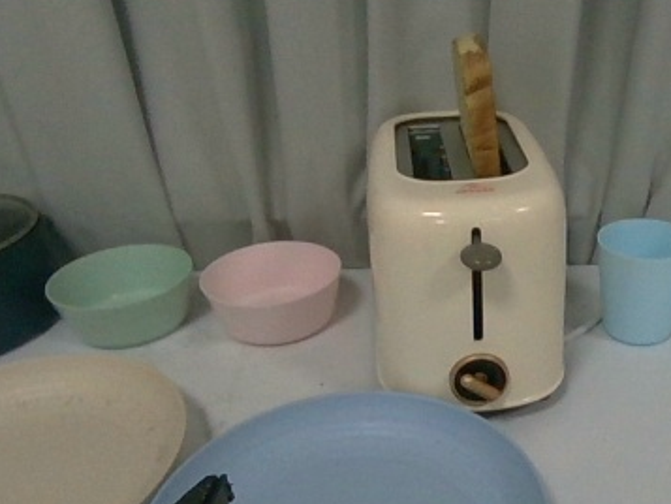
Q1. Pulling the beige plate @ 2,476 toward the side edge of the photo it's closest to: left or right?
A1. Left

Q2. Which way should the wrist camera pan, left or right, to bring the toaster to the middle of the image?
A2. Right

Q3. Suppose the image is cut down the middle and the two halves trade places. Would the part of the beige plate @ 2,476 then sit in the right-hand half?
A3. Yes

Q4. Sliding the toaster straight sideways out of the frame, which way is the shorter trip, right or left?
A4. Right

